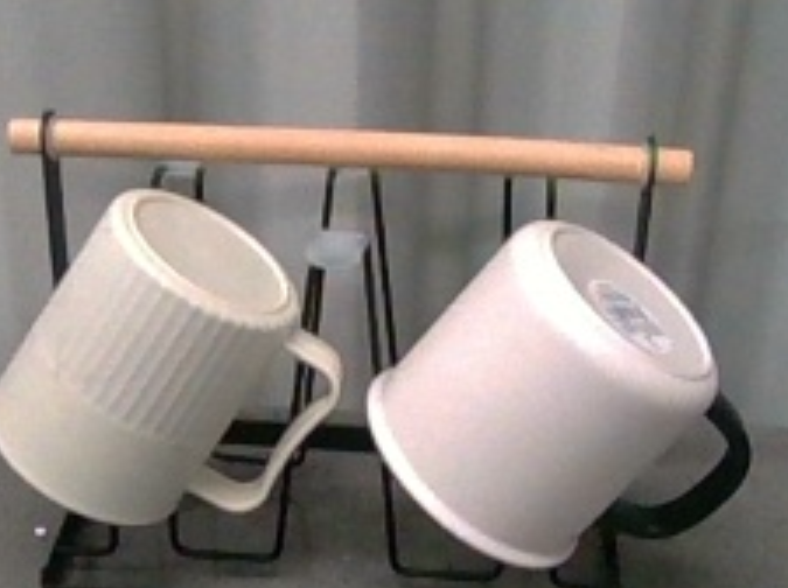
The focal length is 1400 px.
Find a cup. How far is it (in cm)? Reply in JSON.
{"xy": [173, 309], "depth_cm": 45.7}
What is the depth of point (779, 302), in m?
0.676
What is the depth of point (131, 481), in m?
0.494
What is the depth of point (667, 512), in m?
0.510
